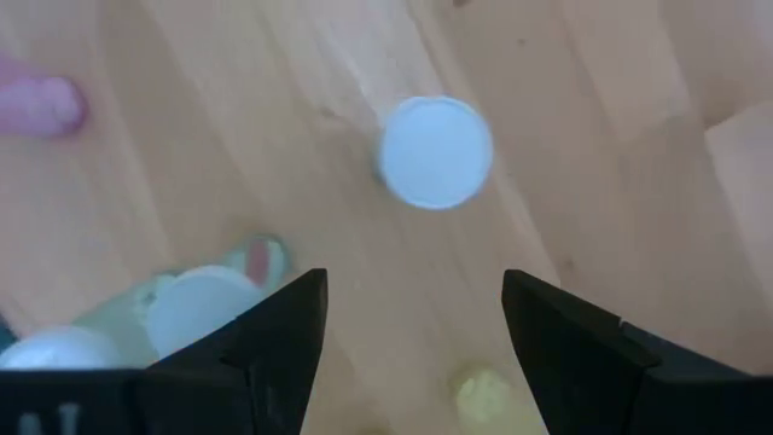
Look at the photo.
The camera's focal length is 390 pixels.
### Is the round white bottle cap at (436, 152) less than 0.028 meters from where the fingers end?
no

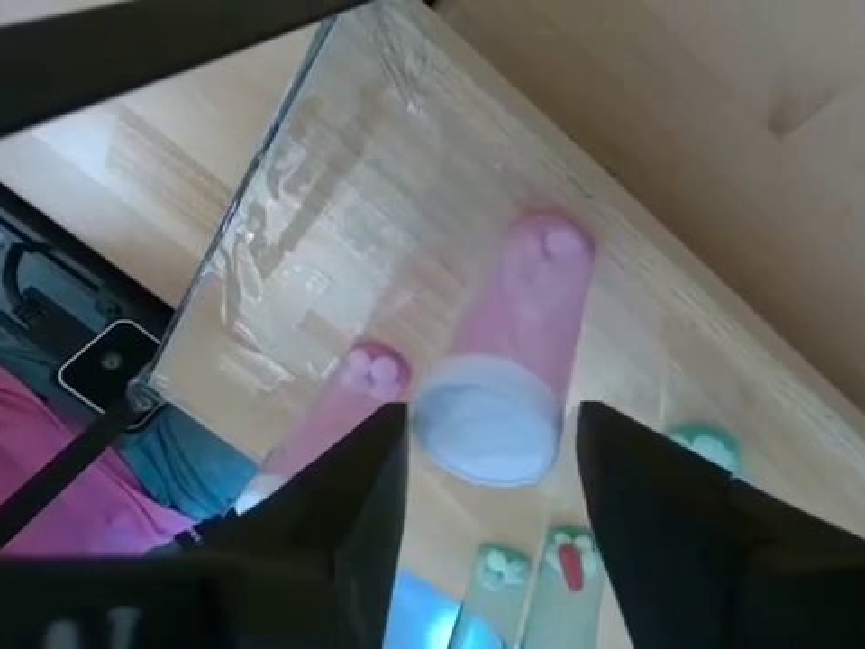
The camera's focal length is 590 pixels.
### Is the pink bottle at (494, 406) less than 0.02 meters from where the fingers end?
yes

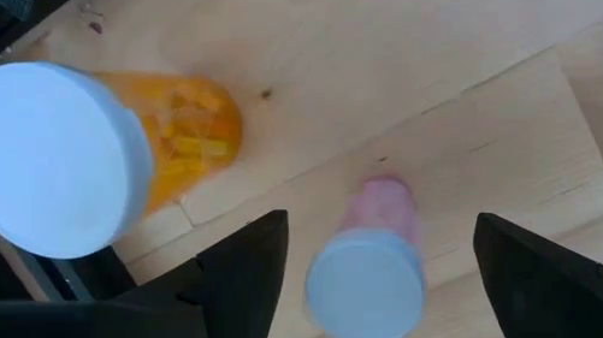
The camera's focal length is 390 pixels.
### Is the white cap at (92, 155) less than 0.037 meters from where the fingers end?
no

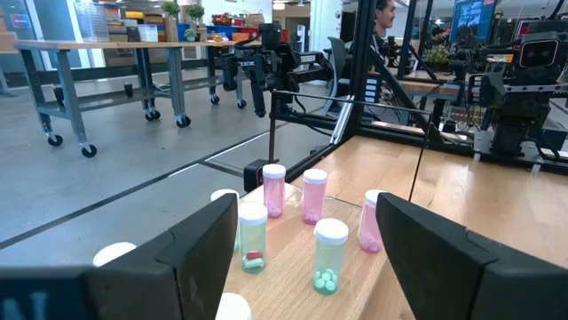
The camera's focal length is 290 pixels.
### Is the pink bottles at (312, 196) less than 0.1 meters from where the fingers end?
no

